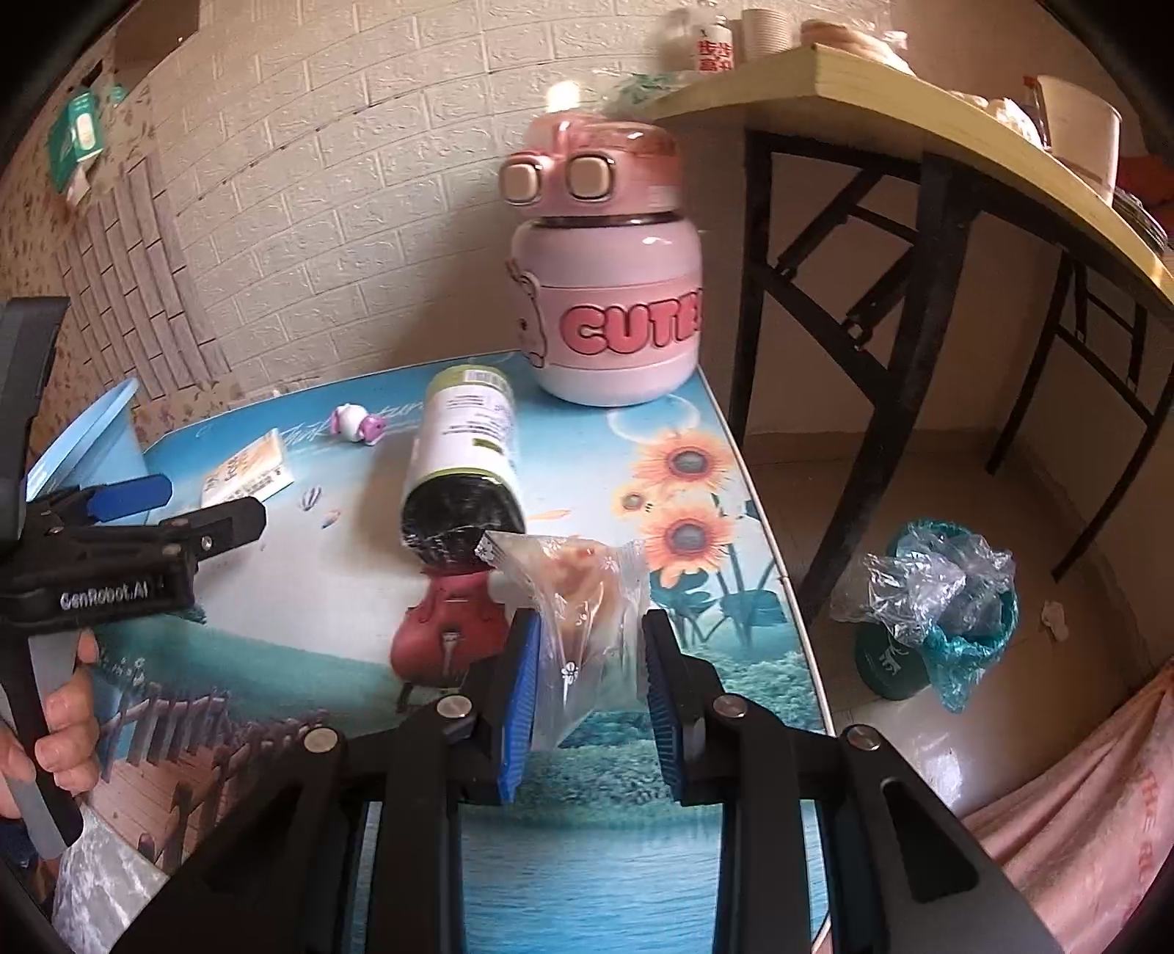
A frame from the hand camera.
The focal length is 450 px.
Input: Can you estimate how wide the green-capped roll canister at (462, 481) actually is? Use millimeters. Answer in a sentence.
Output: The green-capped roll canister at (462, 481) measures 37 millimeters across.
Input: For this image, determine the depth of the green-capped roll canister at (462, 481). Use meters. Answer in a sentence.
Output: The z-distance from the camera to the green-capped roll canister at (462, 481) is 0.140 meters.
